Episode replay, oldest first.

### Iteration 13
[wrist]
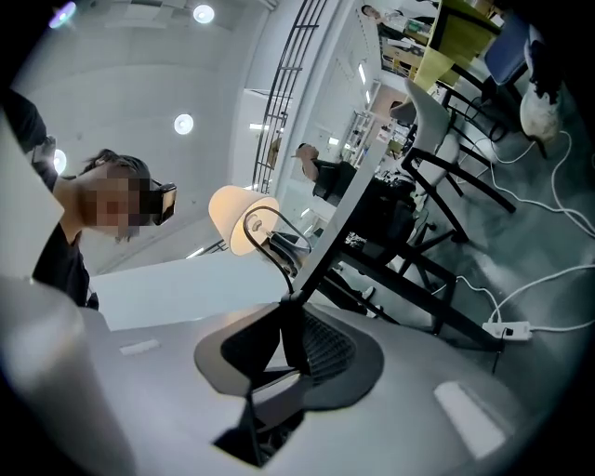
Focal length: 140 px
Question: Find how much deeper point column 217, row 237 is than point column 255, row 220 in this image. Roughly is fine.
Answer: 6.1 metres


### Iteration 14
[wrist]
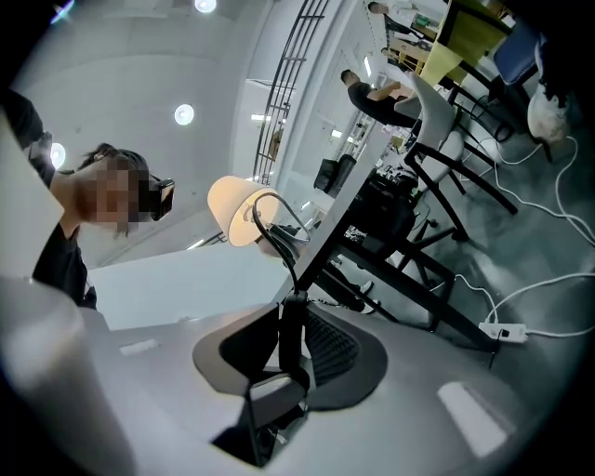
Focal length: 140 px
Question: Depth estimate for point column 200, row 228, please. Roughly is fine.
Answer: 5.8 metres

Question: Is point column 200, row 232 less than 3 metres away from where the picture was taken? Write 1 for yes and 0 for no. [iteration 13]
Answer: 0

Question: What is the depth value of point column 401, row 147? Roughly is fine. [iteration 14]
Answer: 2.1 metres

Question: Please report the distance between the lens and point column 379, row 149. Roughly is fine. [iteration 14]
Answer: 0.1 metres

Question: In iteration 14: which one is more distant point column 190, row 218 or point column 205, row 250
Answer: point column 190, row 218

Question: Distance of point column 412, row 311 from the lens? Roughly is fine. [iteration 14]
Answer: 0.7 metres

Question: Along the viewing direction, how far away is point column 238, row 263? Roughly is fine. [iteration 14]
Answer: 2.3 metres

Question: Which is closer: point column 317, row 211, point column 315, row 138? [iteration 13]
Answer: point column 317, row 211

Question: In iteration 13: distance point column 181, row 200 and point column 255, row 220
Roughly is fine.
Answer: 5.6 metres

